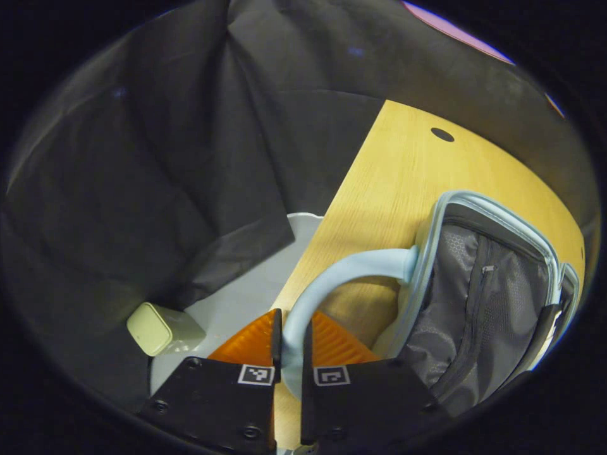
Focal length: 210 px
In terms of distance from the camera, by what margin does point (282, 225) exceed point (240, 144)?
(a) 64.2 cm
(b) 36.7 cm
b
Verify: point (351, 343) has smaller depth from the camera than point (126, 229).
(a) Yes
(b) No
a
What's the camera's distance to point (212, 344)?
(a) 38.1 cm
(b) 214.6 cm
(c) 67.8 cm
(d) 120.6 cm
c
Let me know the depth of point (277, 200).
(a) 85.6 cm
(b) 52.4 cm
a
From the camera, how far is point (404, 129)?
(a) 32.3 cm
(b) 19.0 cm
a
